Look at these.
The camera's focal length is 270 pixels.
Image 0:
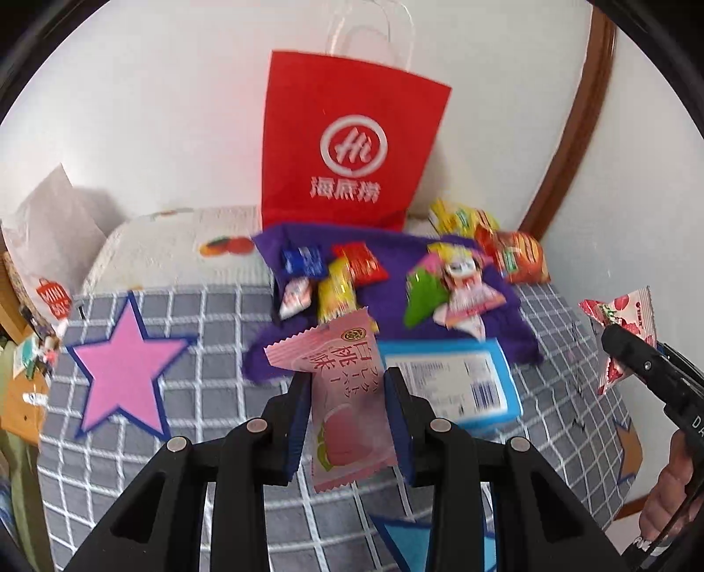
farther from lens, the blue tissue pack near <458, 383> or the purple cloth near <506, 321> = purple cloth
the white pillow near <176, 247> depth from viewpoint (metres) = 0.338
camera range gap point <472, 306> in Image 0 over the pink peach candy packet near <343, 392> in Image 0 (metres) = 0.193
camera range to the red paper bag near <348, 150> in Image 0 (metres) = 0.297
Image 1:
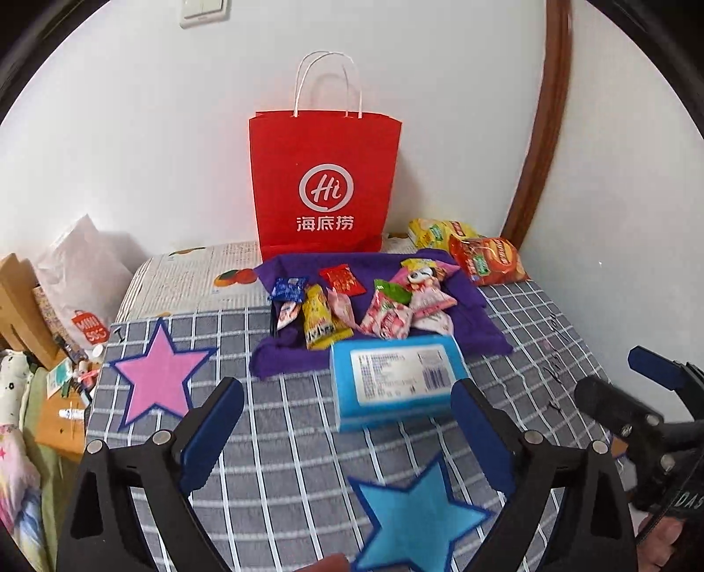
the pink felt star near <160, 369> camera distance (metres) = 0.306
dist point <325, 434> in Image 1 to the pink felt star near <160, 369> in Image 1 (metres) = 0.245
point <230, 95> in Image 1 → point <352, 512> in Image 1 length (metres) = 0.618
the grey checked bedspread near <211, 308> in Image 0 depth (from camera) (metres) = 0.280
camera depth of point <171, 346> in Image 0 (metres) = 0.239
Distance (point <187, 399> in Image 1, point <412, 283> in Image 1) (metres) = 0.350
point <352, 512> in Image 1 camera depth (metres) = 0.215
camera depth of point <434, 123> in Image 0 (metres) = 0.283
